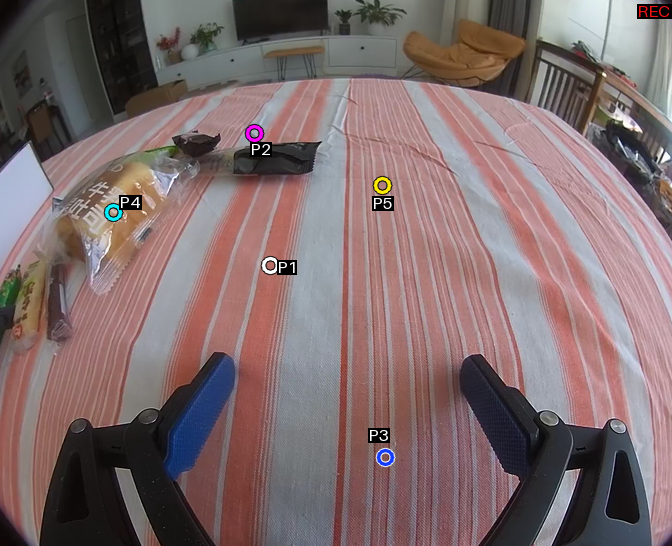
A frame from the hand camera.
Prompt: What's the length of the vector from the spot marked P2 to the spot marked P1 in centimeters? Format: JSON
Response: {"estimate_cm": 18.0}

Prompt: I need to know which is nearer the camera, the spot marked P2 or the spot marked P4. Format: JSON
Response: {"estimate": "spot marked P4"}

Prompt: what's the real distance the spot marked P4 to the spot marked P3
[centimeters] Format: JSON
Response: {"estimate_cm": 18.3}

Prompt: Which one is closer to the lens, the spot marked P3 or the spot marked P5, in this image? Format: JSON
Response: {"estimate": "spot marked P3"}

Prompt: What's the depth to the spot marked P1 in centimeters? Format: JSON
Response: {"estimate_cm": 14.7}

